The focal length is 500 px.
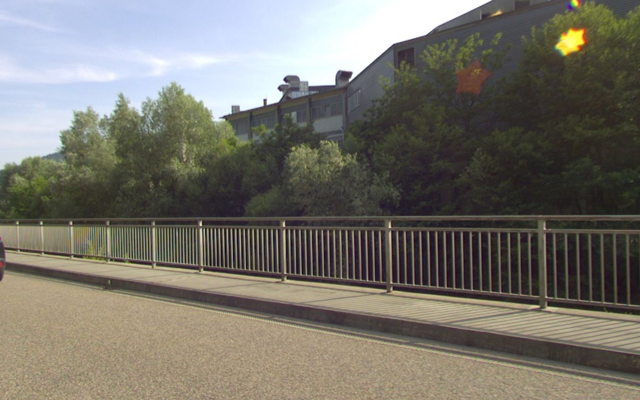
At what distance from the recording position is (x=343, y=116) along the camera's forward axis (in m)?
58.1

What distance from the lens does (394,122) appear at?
35343 mm

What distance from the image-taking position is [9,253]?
32.4 ft

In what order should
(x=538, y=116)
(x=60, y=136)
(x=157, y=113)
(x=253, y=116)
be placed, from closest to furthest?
(x=538, y=116)
(x=157, y=113)
(x=60, y=136)
(x=253, y=116)

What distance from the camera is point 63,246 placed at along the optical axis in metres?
15.0

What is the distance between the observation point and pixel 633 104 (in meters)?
27.0

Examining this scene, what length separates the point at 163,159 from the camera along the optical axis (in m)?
47.6

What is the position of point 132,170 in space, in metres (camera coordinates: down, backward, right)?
(-2.43, -40.08, -15.54)

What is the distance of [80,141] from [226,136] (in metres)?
17.2

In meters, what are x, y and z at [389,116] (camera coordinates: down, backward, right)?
(-5.43, -34.10, 4.62)

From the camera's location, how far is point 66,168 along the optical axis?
45.9m

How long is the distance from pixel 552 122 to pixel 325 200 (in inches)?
529

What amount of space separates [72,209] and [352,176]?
39101mm

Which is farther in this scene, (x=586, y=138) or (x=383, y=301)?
(x=383, y=301)

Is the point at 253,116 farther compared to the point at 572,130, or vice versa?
the point at 253,116

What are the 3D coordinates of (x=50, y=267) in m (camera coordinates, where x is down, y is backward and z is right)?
(1.80, -13.07, -7.44)

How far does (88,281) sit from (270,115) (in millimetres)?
57304

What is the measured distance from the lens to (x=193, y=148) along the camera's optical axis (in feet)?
134

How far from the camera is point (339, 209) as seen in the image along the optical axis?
27.8 metres

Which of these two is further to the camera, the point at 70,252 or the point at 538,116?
the point at 538,116

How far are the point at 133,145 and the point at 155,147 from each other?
2046mm

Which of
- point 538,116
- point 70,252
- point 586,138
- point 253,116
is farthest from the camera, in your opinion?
point 253,116

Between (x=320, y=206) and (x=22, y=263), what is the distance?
64.0 feet
